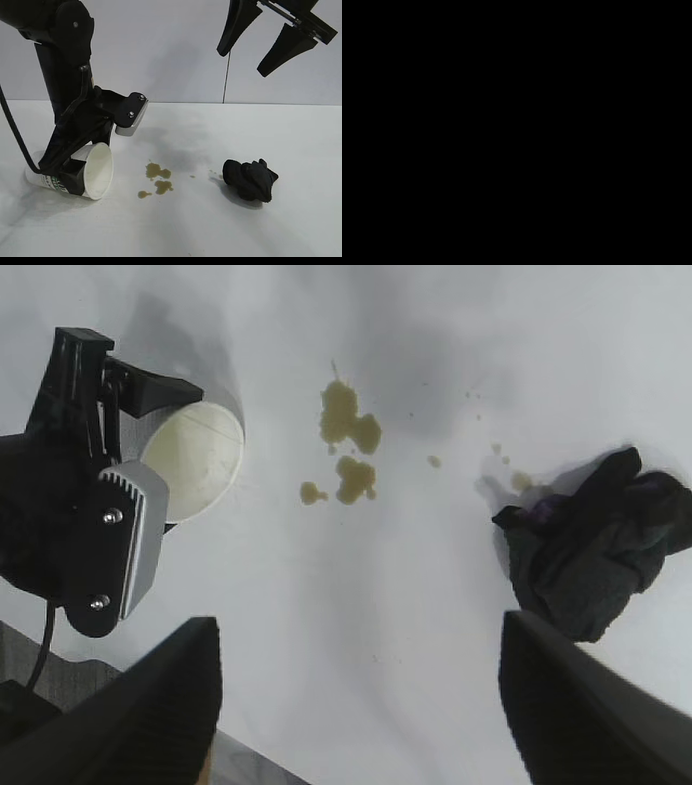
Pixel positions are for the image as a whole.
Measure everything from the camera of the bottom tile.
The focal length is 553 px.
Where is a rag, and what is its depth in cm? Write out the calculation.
Position in the image: (595, 546)
Opposite edges: (520, 604), (653, 470)
Span in the image = sqrt((653 - 520)^2 + (604 - 470)^2) = 189 px
True span ≈ 9.3 cm
Depth = focal length * true span / span in the image = 553 * 9.3 / 189 = 27.2 cm
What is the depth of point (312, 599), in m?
0.387
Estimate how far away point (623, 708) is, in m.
0.080
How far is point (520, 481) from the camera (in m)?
0.311
